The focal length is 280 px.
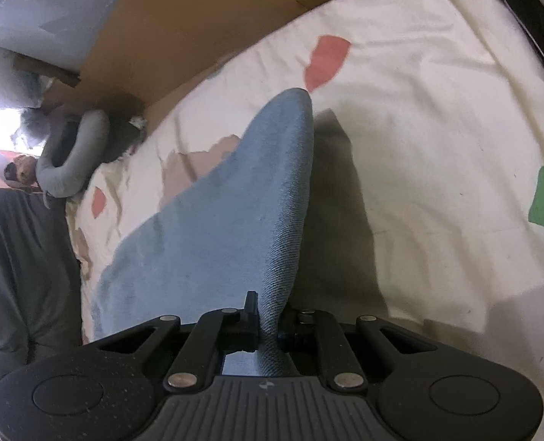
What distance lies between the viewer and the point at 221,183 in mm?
253

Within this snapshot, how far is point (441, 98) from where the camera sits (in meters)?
0.168

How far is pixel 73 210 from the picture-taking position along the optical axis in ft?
2.185

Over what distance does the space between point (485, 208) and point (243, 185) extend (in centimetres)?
17.9

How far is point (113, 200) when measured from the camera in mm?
550

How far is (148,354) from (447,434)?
72 millimetres

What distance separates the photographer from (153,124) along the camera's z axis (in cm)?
60.6

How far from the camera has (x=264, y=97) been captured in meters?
0.310

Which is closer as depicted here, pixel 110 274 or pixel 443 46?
pixel 443 46

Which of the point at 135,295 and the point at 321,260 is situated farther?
the point at 135,295

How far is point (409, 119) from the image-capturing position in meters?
0.187

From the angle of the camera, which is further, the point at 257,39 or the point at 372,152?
the point at 257,39

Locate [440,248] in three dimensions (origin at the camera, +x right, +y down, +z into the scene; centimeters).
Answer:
(10.6, 1.7, 15.4)

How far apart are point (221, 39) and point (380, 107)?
33.4cm

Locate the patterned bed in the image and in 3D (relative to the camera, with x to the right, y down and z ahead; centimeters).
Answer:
(423,125), at (11.1, -7.1, 17.8)

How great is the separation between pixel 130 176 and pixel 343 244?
50.8 centimetres

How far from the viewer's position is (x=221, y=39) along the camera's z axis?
397mm

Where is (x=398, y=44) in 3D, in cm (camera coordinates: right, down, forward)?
(11.3, -16.0, 19.8)
